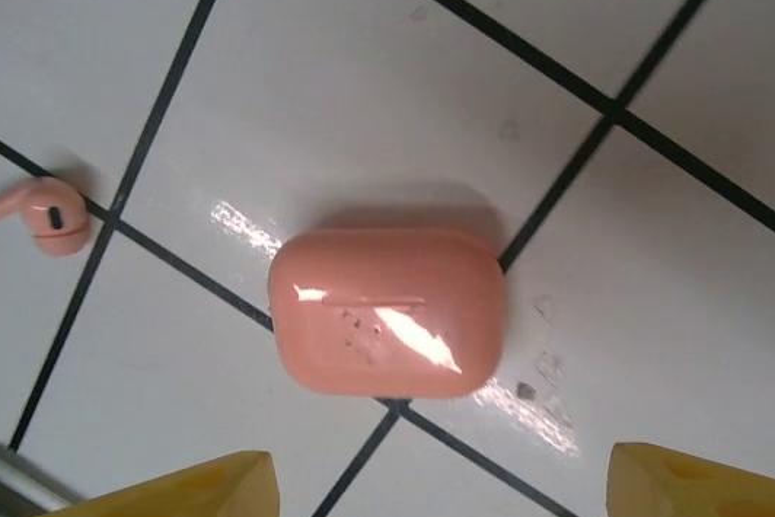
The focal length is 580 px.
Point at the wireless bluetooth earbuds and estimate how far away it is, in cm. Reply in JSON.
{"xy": [41, 213], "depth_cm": 15.5}
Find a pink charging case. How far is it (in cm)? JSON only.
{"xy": [386, 310], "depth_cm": 13.8}
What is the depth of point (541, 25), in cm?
13.4
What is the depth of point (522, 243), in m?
0.149
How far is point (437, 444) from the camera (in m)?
0.171
